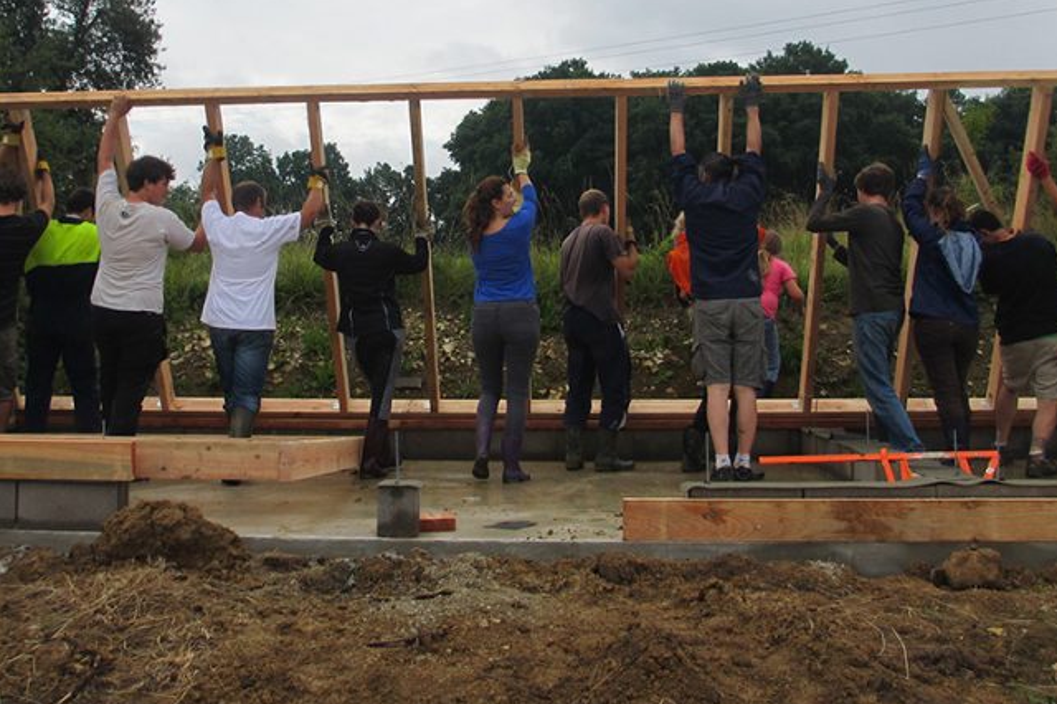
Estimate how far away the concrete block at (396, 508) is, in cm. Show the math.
Opposite edges: (398, 478), (398, 538)
Real size ≈ 26.6 cm
Apparent size = 538 − 478 = 60 px
Focal length ≈ 1150 px
Depth = focal length × real size / apparent size = 1150 × 26.6 / 60 = 509.8 cm
